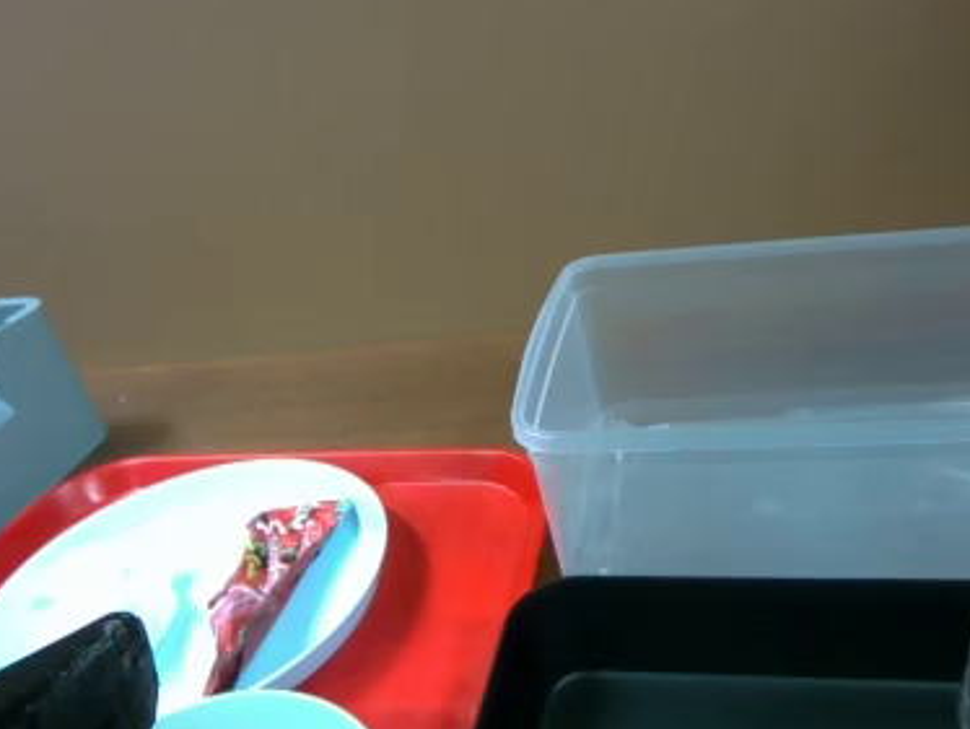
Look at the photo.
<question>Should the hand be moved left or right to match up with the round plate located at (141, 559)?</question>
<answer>Left.</answer>
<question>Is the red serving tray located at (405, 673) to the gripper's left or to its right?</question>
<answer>Left.</answer>
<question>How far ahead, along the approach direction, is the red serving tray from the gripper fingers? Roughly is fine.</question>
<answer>0.18 m.</answer>
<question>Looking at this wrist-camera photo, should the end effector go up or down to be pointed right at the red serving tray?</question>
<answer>Down.</answer>
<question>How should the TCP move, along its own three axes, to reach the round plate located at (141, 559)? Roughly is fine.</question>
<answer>Left by 0.21 m, down by 0.20 m, forward by 0.27 m.</answer>
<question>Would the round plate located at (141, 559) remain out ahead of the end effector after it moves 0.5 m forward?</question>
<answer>No.</answer>
